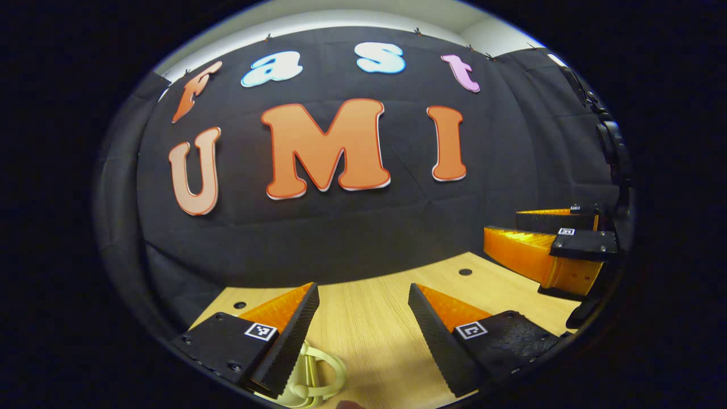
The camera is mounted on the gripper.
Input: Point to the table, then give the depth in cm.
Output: (x=369, y=318), 48.4 centimeters
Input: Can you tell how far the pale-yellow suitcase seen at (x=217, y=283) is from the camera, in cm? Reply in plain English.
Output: I don't see the pale-yellow suitcase anywhere in the frame.
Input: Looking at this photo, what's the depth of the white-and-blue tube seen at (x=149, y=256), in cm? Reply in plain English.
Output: I can't answer that: there isn't a white-and-blue tube in the photo.
